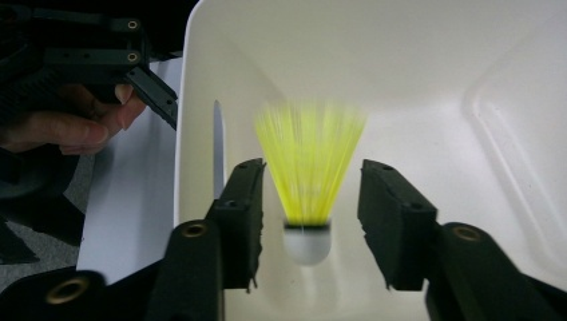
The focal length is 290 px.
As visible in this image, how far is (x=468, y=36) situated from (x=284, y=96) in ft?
0.490

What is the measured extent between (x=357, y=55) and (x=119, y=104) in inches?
7.04

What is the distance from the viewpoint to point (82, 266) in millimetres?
251

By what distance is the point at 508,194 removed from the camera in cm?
23.5

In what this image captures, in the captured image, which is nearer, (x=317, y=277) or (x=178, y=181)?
(x=178, y=181)

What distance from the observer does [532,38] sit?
8.50 inches

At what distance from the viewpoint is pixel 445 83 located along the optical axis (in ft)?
0.848

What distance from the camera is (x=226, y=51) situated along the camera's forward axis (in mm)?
187

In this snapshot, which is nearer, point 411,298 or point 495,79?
point 411,298

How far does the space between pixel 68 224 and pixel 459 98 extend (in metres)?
0.472

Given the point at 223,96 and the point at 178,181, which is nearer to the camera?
the point at 178,181

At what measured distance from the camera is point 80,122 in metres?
0.193

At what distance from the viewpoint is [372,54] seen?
225mm

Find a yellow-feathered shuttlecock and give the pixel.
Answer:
[308,175]

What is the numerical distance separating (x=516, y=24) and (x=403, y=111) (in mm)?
100

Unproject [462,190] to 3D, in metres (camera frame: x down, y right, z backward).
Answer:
(0.025, 0.150, -0.242)

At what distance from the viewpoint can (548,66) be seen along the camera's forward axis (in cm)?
21.6

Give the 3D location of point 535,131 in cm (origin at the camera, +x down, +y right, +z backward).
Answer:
(-2.3, 20.5, -23.5)
